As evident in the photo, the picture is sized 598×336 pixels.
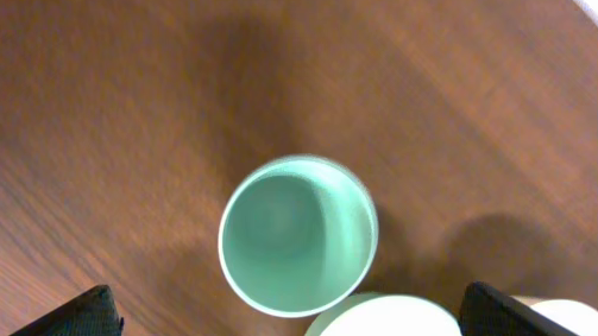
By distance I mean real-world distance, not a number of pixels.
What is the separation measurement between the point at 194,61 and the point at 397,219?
0.612 ft

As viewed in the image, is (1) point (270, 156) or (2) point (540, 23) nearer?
(1) point (270, 156)

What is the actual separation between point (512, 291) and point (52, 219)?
0.344m

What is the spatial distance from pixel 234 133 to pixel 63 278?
14.4 centimetres

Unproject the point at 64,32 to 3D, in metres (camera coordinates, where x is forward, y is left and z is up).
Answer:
(0.248, 0.153, 0.088)

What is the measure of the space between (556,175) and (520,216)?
5.0 centimetres

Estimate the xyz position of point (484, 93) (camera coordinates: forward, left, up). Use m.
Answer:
(0.311, -0.149, 0.060)

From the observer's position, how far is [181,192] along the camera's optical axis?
0.852 ft

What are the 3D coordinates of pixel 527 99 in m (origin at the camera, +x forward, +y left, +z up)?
(0.320, -0.189, 0.057)

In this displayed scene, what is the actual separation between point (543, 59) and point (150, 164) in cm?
32.5

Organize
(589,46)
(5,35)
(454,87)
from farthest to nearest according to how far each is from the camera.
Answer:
1. (589,46)
2. (454,87)
3. (5,35)

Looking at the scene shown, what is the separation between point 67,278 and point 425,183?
25.8 centimetres

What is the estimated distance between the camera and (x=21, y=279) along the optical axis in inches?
9.35

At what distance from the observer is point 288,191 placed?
27.0 cm

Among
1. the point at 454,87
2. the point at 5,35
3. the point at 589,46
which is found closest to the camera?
the point at 5,35

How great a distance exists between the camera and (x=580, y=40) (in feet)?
1.091

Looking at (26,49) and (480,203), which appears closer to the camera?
(26,49)

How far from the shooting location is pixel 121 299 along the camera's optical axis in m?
0.250

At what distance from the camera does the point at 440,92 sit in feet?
0.994

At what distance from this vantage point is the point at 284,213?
10.65 inches

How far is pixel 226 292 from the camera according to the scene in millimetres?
264

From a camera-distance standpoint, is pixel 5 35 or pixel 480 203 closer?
pixel 5 35

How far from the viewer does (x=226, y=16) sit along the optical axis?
0.270 meters
